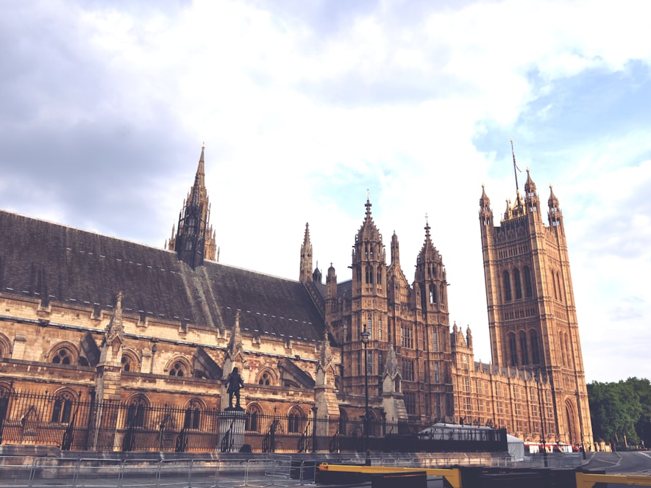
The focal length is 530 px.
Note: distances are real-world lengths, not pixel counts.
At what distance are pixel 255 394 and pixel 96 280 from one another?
1410 cm

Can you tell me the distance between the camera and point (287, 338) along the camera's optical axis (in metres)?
44.2

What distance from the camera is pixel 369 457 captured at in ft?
80.3

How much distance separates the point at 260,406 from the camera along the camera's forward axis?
3544cm

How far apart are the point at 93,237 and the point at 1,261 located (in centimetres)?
807

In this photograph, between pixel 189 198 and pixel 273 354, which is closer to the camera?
pixel 273 354

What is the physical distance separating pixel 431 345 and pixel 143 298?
86.8ft

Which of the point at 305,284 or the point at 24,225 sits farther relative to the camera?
the point at 305,284

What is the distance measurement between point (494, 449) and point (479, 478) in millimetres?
29743

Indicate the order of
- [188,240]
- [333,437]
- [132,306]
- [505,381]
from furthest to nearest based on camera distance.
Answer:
[505,381] → [188,240] → [132,306] → [333,437]

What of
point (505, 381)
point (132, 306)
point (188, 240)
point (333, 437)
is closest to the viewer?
point (333, 437)

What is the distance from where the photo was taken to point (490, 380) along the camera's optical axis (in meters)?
72.7

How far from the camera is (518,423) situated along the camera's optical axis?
257 ft

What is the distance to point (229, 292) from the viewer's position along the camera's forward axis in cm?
4594

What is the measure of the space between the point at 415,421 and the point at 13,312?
32.4 meters

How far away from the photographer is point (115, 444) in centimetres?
2772

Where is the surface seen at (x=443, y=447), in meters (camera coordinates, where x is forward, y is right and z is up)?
(33.90, 7.52, -12.93)

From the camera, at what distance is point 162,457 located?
19.7 meters

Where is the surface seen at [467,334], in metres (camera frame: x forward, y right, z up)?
(65.92, 17.54, -11.15)

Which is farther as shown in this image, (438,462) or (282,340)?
(282,340)

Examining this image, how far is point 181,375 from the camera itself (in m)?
37.0

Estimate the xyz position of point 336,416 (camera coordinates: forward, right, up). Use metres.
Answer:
(36.68, 0.76, -11.87)

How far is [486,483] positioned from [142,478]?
42.5 feet
